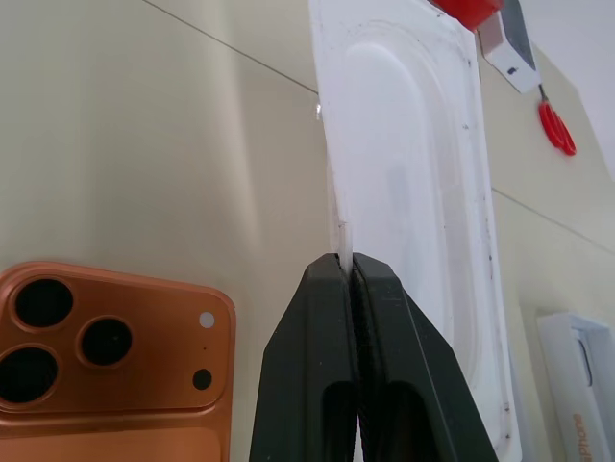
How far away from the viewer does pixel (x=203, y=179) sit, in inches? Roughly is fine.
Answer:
7
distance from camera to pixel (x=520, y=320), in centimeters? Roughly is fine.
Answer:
31
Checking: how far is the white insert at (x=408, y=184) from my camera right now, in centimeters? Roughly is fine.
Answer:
15
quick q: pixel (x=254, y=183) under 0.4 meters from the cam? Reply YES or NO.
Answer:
YES.
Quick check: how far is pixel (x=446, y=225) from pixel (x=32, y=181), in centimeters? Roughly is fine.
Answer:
16
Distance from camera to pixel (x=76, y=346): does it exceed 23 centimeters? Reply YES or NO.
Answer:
NO.
